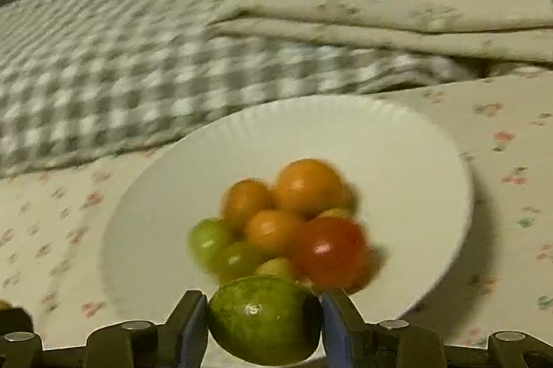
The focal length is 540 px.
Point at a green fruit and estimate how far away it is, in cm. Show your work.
Position in the image: (266, 320)
Opposite edges: (264, 275), (264, 365)
Span in the image = 365 − 275 = 90 px
Real span ≈ 2.3 cm
Depth = focal length × real span / span in the image = 540 × 2.3 / 90 = 13.8 cm
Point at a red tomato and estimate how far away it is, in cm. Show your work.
Position in the image: (330, 252)
Opposite edges: (289, 252), (368, 252)
Span in the image = 368 − 289 = 79 px
Real span ≈ 3.9 cm
Depth = focal length × real span / span in the image = 540 × 3.9 / 79 = 26.7 cm
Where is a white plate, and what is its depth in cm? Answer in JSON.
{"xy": [406, 171], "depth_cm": 30.5}
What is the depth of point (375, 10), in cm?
41.4
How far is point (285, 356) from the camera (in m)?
0.128
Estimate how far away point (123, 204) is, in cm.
33.3
